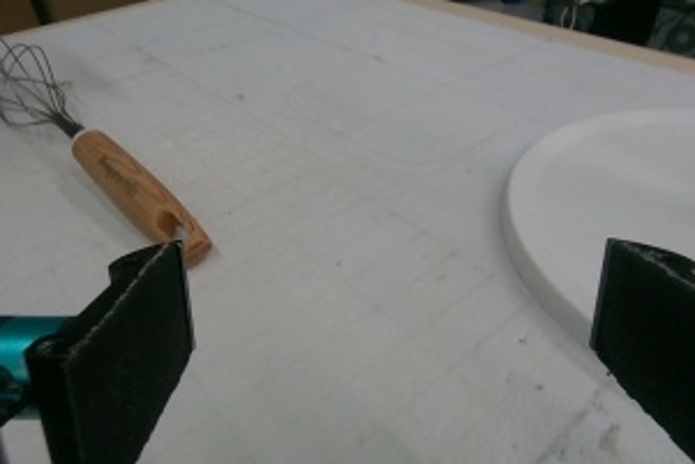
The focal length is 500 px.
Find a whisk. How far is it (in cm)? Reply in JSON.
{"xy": [17, 91], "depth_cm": 39.7}
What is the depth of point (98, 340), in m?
0.07
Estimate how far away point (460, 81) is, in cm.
36.0
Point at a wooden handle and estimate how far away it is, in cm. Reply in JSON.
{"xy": [139, 195], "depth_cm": 23.8}
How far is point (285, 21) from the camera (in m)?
0.49
